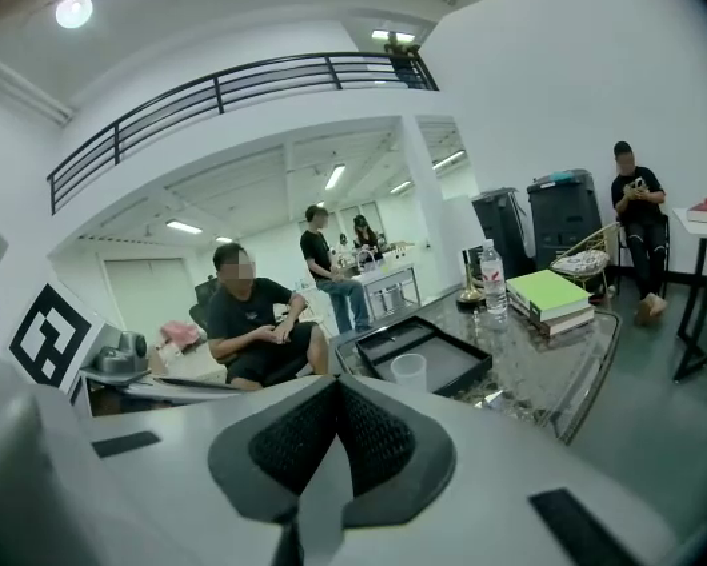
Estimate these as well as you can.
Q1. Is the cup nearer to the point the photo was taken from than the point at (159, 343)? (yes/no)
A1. yes

